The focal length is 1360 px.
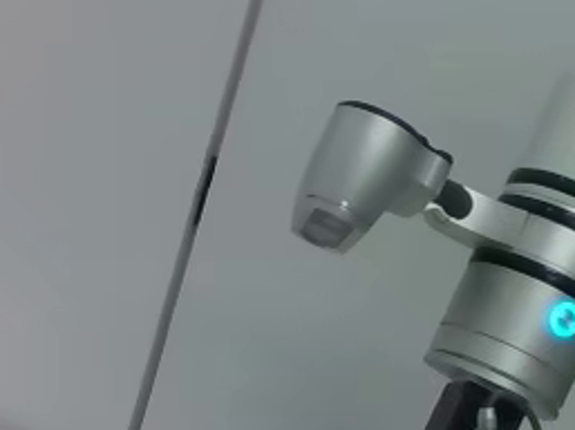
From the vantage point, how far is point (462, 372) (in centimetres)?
49.7

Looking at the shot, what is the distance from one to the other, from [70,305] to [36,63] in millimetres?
145

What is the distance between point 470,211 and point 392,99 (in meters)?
0.276

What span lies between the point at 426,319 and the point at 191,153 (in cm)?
16.9

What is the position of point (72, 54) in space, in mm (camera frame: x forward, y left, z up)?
(817, 126, 94)

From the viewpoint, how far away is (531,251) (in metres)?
0.500

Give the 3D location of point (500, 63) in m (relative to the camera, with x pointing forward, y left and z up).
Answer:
(0.773, -0.120, 0.085)

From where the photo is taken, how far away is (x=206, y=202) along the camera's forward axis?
0.810 metres

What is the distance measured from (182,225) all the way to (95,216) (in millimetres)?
53

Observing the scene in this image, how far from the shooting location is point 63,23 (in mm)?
816

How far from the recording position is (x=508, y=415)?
497 mm

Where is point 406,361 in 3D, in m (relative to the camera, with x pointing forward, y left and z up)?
(0.796, -0.070, -0.086)

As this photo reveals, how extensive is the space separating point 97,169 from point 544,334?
0.394 m

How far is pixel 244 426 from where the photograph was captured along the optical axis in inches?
32.07

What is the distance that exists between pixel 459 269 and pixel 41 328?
0.256m

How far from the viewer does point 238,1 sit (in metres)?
0.797

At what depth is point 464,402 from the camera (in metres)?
0.495

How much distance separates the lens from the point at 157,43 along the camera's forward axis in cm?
80.7
